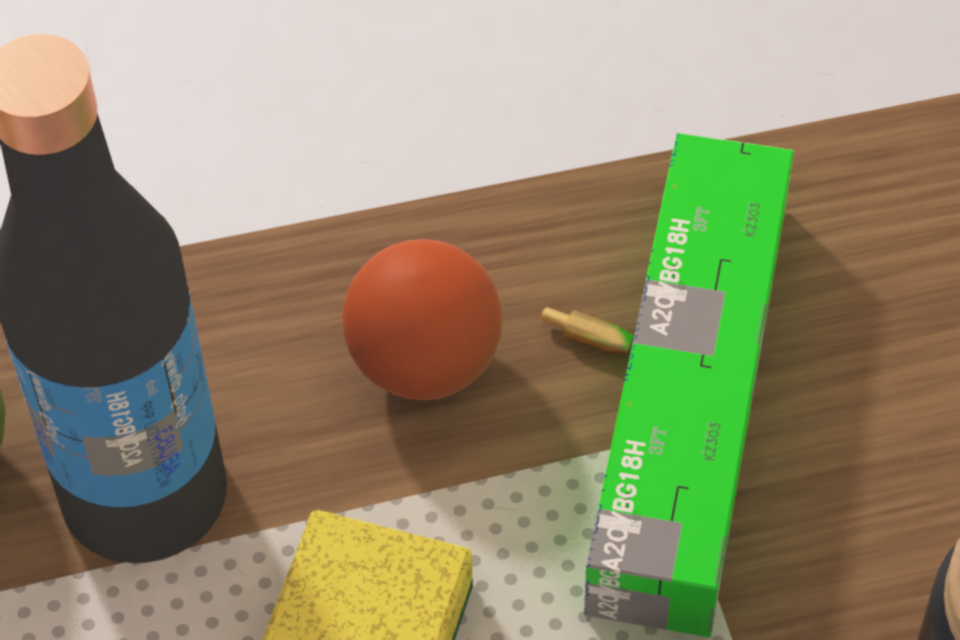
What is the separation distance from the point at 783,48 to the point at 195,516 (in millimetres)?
1281

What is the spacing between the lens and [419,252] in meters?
0.866

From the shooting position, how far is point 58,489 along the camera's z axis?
0.840m

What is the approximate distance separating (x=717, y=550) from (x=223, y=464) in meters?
0.180

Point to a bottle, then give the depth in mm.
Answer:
(100, 321), 741 mm

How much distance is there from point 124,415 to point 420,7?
1.333m

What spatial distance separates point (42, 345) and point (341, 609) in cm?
14.4

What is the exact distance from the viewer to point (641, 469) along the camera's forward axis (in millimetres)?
835

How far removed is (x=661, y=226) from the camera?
0.893m

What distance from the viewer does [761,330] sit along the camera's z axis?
0.867 m

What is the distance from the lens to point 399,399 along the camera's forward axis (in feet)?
2.944

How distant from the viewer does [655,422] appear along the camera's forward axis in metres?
0.846

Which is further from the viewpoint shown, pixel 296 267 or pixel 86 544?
pixel 296 267

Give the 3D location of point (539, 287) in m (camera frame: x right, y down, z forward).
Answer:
(0.022, -0.012, 0.924)

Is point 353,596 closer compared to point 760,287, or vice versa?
point 353,596

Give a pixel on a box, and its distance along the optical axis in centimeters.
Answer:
(689, 388), 85.3 centimeters

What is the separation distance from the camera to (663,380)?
33.68 inches

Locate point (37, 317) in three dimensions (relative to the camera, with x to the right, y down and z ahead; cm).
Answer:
(-13.4, -0.1, 74.2)
